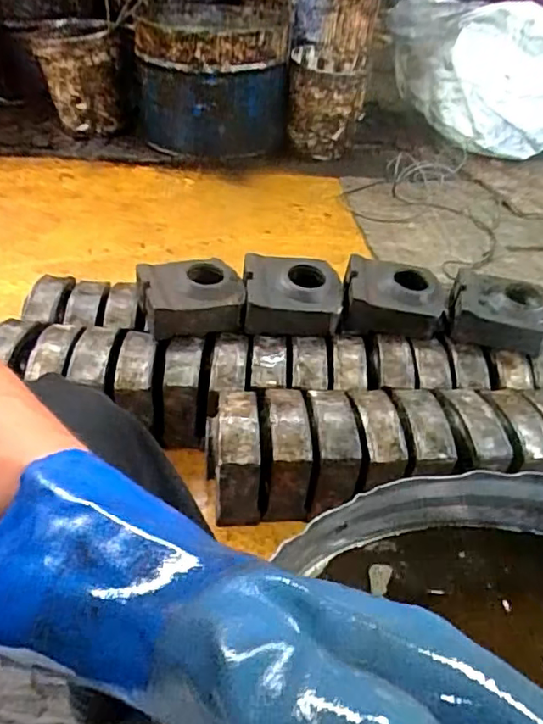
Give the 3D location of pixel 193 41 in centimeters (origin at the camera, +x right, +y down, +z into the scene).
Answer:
(-25.2, -103.8, 184.4)

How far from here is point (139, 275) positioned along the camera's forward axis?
1.117 metres

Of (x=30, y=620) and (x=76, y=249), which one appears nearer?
(x=30, y=620)

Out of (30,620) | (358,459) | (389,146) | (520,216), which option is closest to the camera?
(30,620)

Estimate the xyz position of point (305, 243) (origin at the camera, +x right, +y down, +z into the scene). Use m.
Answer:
(0.109, -0.384, 1.845)

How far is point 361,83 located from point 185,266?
1463mm

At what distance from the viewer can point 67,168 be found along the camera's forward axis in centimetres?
213.4

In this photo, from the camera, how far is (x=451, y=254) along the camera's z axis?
1.780 metres

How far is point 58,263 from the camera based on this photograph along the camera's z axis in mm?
1620

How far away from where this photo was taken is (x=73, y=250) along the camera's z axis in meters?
1.658

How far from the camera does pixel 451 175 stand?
2166 mm

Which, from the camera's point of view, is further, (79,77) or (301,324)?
(79,77)

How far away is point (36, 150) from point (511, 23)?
1.964 m

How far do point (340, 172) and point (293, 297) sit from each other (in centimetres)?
144.7

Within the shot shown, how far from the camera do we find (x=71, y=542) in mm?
221

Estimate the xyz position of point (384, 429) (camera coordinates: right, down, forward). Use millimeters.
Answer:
(183, 109, 917)

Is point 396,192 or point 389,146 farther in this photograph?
point 389,146

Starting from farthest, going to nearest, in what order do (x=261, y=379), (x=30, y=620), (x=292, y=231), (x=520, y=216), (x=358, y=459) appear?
1. (x=520, y=216)
2. (x=292, y=231)
3. (x=261, y=379)
4. (x=358, y=459)
5. (x=30, y=620)

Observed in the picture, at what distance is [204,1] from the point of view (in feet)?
7.203

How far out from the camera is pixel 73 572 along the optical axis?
214mm

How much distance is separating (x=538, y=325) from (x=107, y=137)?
1911 millimetres

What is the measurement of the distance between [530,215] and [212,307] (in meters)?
1.563

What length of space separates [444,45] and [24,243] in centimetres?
198.8
